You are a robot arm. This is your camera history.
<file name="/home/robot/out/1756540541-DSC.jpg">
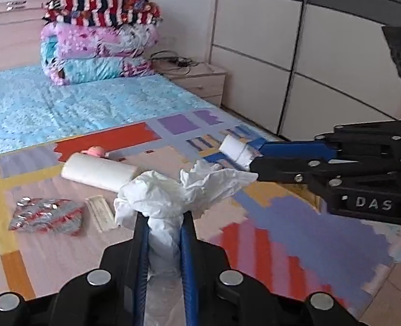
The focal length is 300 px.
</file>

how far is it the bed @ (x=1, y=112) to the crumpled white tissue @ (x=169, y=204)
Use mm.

1287mm

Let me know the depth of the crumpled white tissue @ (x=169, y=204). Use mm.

111mm

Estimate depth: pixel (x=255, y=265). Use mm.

327mm

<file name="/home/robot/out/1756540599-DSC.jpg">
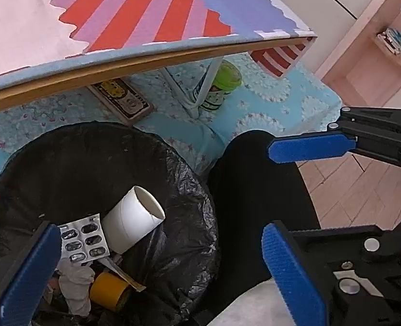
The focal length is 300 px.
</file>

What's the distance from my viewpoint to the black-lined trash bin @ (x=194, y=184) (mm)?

322mm

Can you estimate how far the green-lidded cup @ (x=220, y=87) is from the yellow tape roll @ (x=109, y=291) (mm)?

411mm

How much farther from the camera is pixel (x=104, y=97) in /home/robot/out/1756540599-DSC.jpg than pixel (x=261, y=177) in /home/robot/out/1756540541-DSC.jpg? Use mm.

306mm

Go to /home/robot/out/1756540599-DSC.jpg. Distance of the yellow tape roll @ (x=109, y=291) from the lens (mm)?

340mm

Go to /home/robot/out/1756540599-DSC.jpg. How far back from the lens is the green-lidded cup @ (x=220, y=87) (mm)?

563mm

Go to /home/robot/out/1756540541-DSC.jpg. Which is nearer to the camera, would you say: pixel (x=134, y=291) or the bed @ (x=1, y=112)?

pixel (x=134, y=291)

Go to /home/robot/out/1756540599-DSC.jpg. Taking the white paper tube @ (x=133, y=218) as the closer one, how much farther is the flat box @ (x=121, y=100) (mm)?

163mm

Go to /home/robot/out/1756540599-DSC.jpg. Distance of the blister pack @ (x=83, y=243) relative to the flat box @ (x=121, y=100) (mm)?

275mm

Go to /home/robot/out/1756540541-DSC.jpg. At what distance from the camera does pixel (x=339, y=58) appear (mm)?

1604mm

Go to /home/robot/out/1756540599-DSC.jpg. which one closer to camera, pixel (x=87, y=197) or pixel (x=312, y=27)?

pixel (x=87, y=197)

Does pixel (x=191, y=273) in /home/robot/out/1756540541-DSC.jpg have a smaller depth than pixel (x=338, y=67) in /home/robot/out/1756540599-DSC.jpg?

yes

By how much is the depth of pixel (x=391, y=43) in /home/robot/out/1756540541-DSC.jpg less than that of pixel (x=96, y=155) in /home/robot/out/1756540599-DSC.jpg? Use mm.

150mm

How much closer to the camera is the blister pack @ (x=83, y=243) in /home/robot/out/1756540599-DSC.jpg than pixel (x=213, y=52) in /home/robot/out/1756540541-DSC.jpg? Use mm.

2041mm

